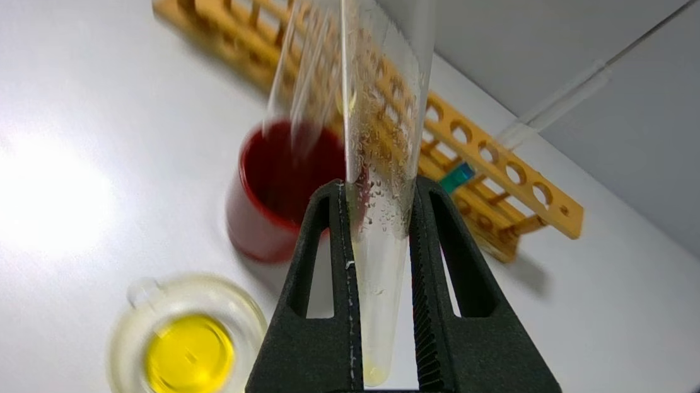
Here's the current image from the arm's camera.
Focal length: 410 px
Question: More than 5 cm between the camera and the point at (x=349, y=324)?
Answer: yes

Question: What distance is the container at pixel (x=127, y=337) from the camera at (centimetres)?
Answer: 24 cm, roughly.

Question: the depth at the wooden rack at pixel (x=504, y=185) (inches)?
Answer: The wooden rack at pixel (x=504, y=185) sits about 13 in away.

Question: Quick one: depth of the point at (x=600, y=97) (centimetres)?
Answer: 47 cm, roughly.

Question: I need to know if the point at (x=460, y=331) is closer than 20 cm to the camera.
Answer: yes

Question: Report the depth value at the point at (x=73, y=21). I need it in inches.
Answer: I'd estimate 13 in.

